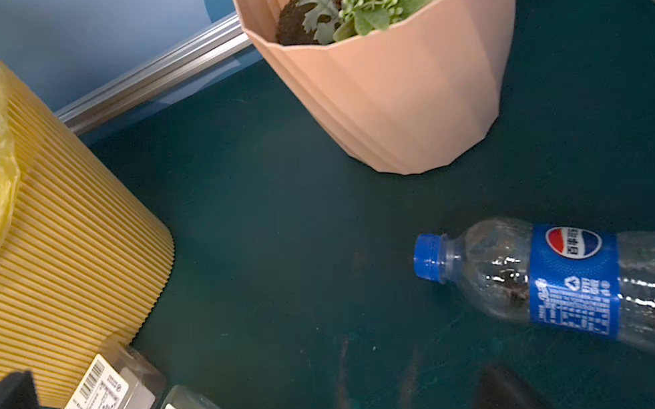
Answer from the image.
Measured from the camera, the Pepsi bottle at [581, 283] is 0.291 m away.
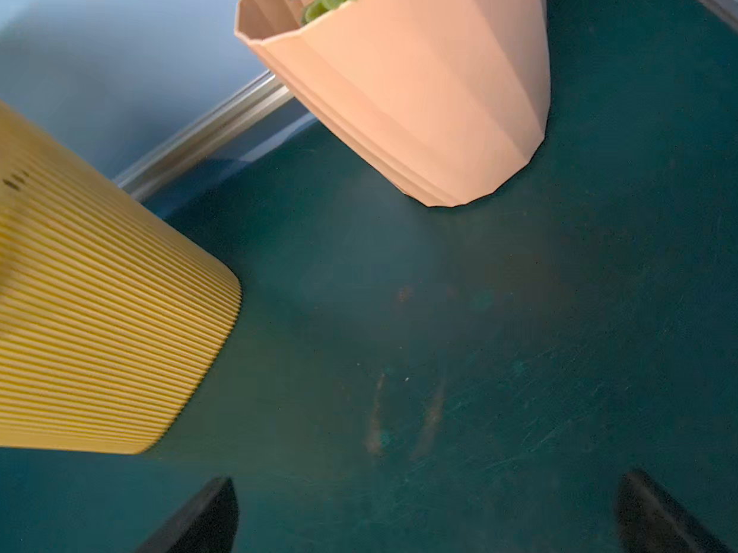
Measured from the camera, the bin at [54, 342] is 0.324 m away.
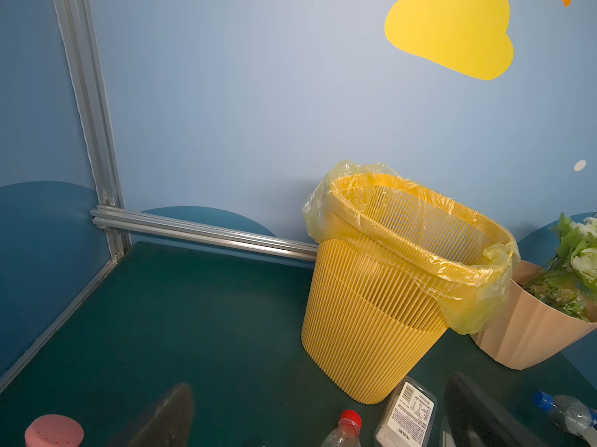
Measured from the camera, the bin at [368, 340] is 0.342 m away.
